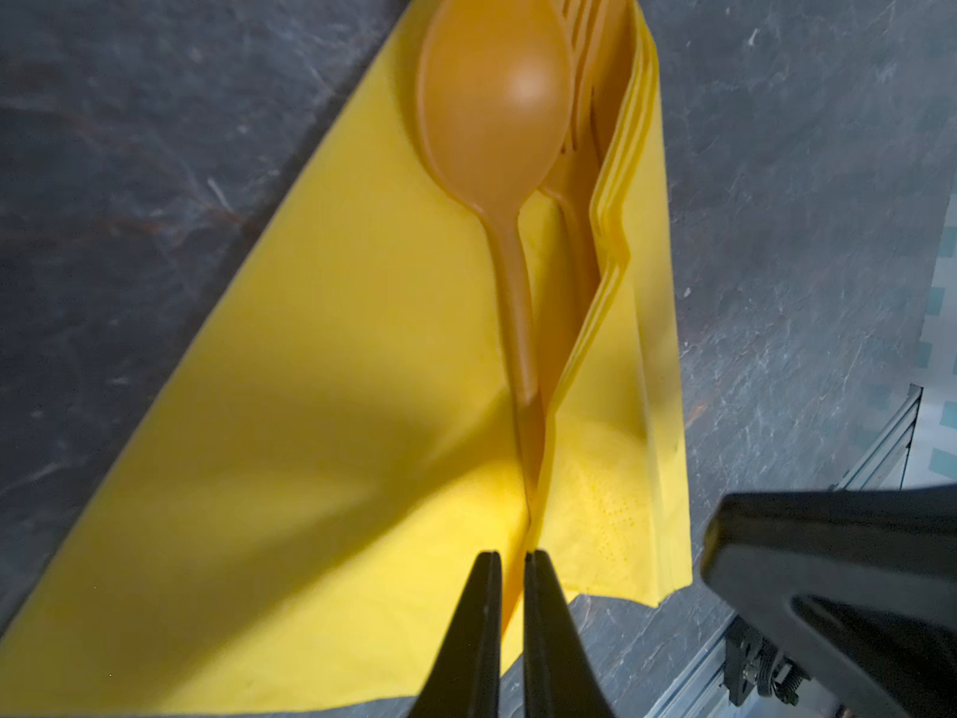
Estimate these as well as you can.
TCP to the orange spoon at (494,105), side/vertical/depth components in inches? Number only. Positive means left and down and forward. (0.1, -3.6, 1.7)
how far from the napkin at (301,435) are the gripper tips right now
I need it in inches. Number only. 2.2
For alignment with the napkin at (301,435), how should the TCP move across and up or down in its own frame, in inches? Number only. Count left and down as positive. (1.8, -1.2)
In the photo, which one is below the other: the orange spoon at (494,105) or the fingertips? the fingertips
